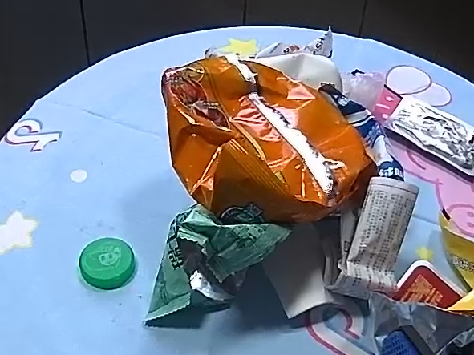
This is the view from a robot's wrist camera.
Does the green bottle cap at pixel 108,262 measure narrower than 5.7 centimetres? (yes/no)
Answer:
Yes.
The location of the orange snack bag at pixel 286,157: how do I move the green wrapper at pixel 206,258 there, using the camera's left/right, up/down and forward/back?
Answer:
Right: 4.9 centimetres, up: 5.6 centimetres, forward: 3.2 centimetres.
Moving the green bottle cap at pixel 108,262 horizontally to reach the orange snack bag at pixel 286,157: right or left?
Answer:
Right.
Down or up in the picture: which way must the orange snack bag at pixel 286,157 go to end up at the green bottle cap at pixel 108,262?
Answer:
Down.
